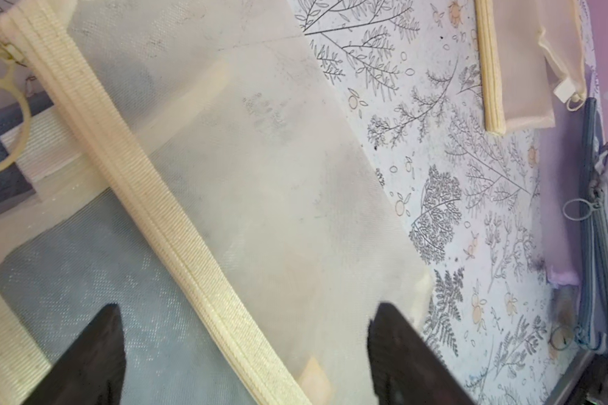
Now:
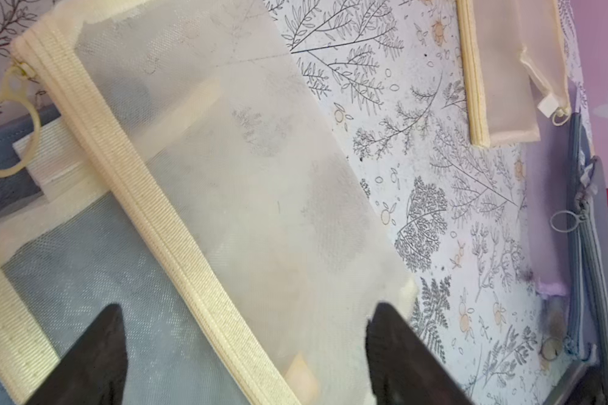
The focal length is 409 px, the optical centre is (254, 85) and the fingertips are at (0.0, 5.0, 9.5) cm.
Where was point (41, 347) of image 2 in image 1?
[36, 362]
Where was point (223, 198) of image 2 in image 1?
[233, 191]
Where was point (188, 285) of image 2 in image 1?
[197, 290]
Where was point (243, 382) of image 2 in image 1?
[256, 390]
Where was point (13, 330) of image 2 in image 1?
[3, 344]
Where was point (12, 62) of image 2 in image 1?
out of view
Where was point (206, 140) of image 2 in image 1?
[215, 129]
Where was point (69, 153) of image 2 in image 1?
[64, 146]
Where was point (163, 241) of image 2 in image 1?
[169, 243]
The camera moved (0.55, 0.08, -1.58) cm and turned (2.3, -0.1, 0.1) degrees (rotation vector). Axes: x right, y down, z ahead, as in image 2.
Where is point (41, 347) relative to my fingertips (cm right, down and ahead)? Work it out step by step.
Same point in image 1: (36, 362)
Lens distortion: small
Corrected for the turn = (36, 362) rotated by (-2.3, 0.1, -0.1) degrees = (31, 387)
Shift in y = 387 − 347 = 40 px
Pixels from centre = 387 − 85 = 302 px
Depth = (focal length × move down − pixels from centre × move ahead) / shift = (409 × 0.08 − 302 × (-1.58)) / 40 = (32.72 − (-477.16)) / 40 = 509.88 / 40 = 12.7 cm
Right of the camera ≈ -6.6 cm
Down from the camera ≈ 7.6 cm
From the fingertips = (right, down, depth) − fingertips = (-6.6, 7.6, 12.7) − (0.0, 5.0, 9.5) = (-6.6, 2.6, 3.2) cm
Would the fingertips close on that exact spot? no
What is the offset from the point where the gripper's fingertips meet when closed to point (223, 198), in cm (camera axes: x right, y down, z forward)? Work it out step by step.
Same point in image 1: (233, 191)
Lens distortion: small, but non-square pixels can throw off triangulation
Depth ≈ 18.9 cm
Right of the camera ≈ -1.5 cm
Down from the camera ≈ 4.9 cm
From the fingertips = (right, down, depth) − fingertips = (-1.5, 4.9, 18.9) − (0.0, 5.0, 9.5) = (-1.5, -0.1, 9.4) cm
Would the fingertips close on that exact spot? no
